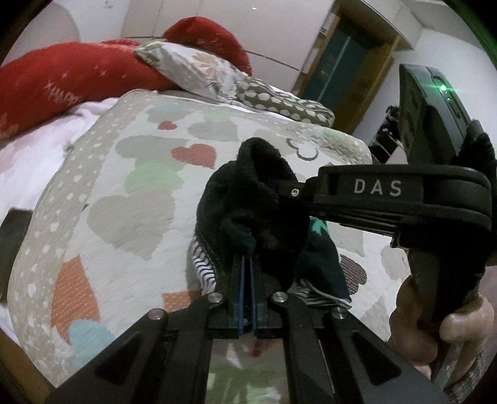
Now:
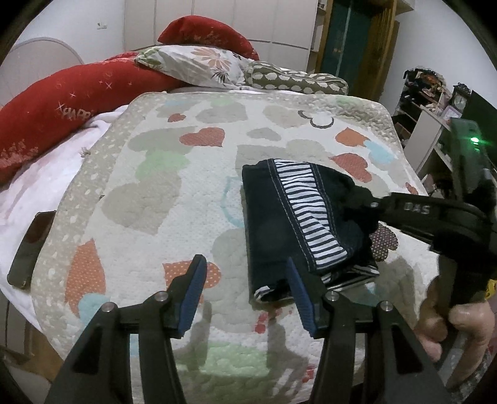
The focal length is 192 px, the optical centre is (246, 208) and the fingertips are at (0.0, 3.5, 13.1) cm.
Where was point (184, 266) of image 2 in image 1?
[183, 296]
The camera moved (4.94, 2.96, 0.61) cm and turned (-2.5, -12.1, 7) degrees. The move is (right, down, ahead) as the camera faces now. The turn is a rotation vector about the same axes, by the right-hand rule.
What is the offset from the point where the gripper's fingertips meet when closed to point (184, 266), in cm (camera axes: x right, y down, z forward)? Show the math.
In image 1: (183, 296)
Lens distortion: large, but it has little effect on this depth
Corrected for the turn = (183, 296) rotated by (2.5, 12.1, -7) degrees = (236, 287)
Shift in x = 236 - 184 = 52 px
Pixels from centre = 236 - 246 = -10 px
Depth = (focal length * move right - pixels from centre * move ahead) / shift = (192 * 4.94 - (-10) * 0.61) / 52 = (948.48 - (-6.1)) / 52 = 954.58 / 52 = 18.4 cm
Right of the camera ~ -6.4 cm
Down from the camera ~ 5.9 cm
From the fingertips = (right, down, depth) - fingertips = (-6.4, 5.9, 18.4) - (0.0, 3.5, 13.1) = (-6.4, 2.4, 5.3) cm
Would closing now pinch that exact spot? no
